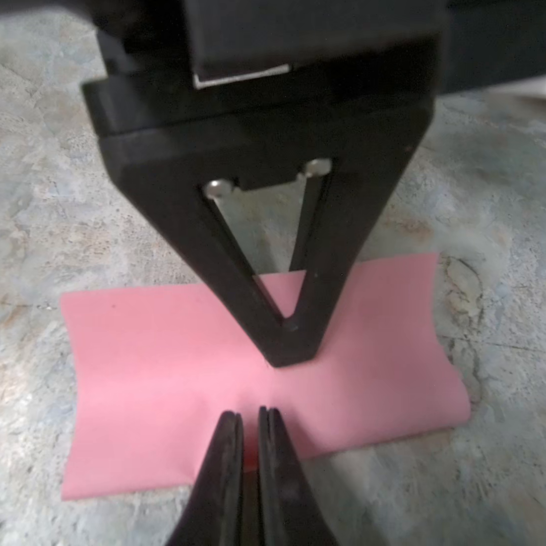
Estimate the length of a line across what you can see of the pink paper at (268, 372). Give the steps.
Physical size ~ 12.1 cm
Edges: (77, 395), (444, 352)
Size in pixels = sqrt((444 - 77)**2 + (395 - 352)**2) = 370 px
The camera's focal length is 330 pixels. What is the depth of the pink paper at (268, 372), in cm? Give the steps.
Depth = focal length * physical size / size in pixels = 330 * 12.1 / 370 = 10.8 cm
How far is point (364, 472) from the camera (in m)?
0.10
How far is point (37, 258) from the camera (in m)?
0.14
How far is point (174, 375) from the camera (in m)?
0.11
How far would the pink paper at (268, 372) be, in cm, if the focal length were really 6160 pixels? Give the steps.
Depth = focal length * physical size / size in pixels = 6160 * 12.1 / 370 = 201.4 cm
